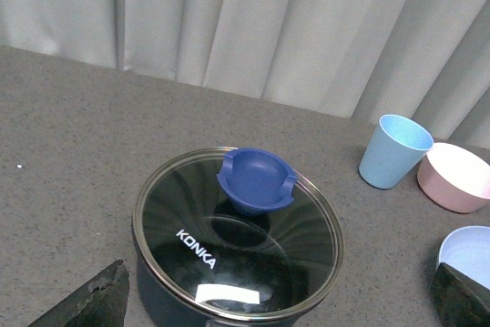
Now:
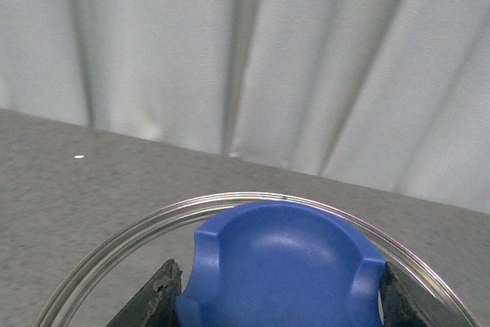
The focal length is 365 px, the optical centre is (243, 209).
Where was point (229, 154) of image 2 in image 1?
[123, 67]
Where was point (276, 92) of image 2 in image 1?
[153, 7]
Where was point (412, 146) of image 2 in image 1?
[268, 56]
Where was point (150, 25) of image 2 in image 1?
out of view
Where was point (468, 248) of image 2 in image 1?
[311, 135]
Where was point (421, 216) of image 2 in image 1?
[280, 115]
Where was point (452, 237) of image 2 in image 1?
[301, 128]
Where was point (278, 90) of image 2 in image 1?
[155, 5]
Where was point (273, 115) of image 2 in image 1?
[154, 29]
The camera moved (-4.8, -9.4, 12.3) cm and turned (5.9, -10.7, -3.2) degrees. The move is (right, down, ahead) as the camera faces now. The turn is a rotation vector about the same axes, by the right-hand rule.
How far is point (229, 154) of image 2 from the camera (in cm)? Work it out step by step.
Same point in image 1: (123, 67)
Lens distortion: small
Without the rotation = (123, 67) rotated by (-5.9, 10.7, 3.2) degrees = (204, 109)
Parallax in y = 109 - 154 = -45 px
Pixels from centre = 109 - 209 = -100 px
Depth = (focal length · move down - pixels from centre · move ahead) / parallax = (365 · (-9.4) - (-100) · 12.3) / (-45) = (-3431 - (-1230)) / (-45) = -2201 / (-45) = 48.9 cm
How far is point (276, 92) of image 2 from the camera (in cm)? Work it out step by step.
Same point in image 1: (153, 7)
Lens distortion: small
Without the rotation = (153, 7) rotated by (-5.9, 10.7, 3.2) degrees = (235, 55)
Parallax in x = 235 - 276 = -41 px
Pixels from centre = 235 - 243 = -8 px
Depth = (focal length · move right - pixels from centre · move ahead) / parallax = (365 · (-4.8) - (-8) · 12.3) / (-41) = (-1752 - (-98.4)) / (-41) = -1653.6 / (-41) = 40.3 cm
